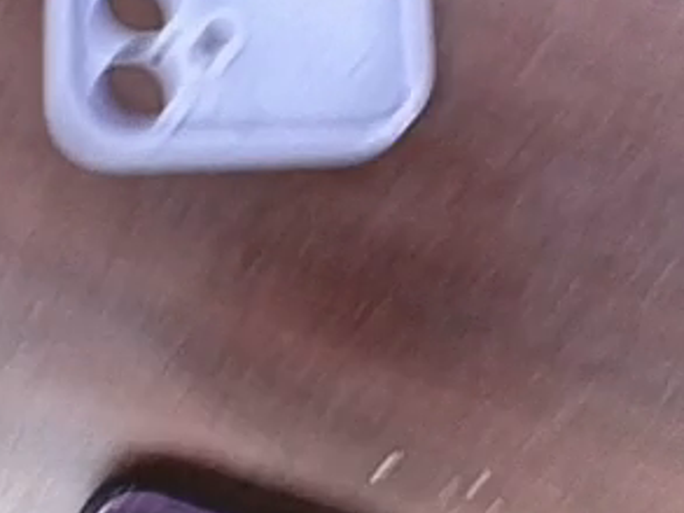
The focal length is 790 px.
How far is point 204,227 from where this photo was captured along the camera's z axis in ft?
0.539

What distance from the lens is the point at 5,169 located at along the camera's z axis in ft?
0.518

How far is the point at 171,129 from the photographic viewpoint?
0.518 feet

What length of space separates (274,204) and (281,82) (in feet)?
0.084

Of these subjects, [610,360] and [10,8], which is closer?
[10,8]

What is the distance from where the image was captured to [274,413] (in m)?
0.167

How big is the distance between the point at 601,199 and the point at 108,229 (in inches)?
4.34

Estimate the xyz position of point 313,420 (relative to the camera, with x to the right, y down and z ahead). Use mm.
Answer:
(-6, 35, 168)

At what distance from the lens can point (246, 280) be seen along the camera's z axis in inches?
6.52

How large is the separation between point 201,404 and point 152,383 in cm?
1.1

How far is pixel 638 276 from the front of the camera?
0.586ft

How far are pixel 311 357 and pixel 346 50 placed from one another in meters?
0.066

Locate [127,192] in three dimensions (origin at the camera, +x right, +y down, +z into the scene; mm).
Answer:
(-45, -13, 162)

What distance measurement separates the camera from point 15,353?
159 mm

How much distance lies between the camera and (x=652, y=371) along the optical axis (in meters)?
0.180

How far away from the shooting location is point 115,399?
0.162 metres

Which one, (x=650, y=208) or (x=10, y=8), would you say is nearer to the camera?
(x=10, y=8)

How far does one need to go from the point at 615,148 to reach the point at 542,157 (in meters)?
0.019

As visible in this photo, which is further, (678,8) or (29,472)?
(678,8)

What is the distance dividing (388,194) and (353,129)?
0.65 inches

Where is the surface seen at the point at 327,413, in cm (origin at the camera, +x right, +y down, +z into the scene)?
(-0.3, 3.4, 16.8)
